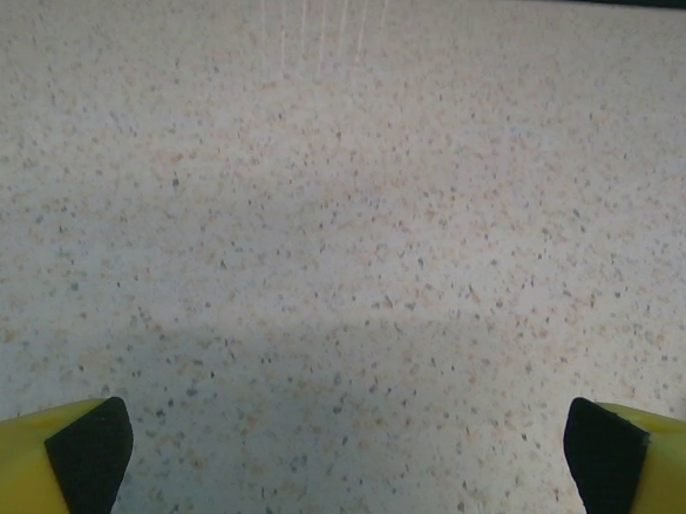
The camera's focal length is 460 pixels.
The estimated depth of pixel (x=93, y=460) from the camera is 8.2cm.
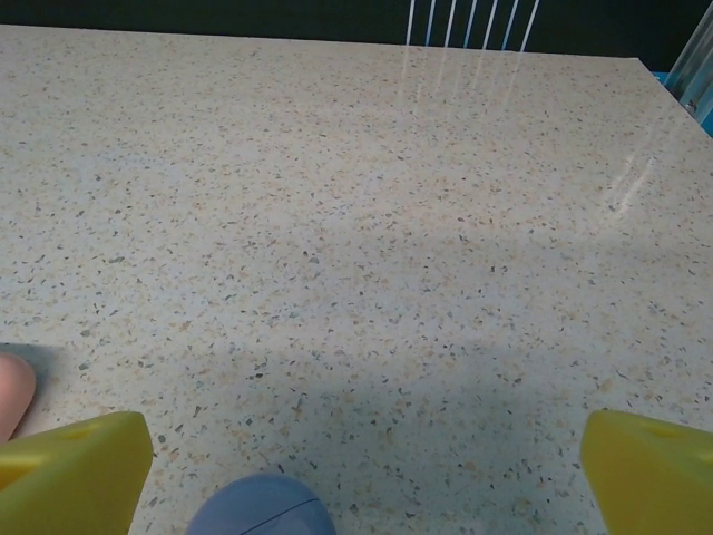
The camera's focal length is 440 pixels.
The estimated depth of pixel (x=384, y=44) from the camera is 41.6cm.
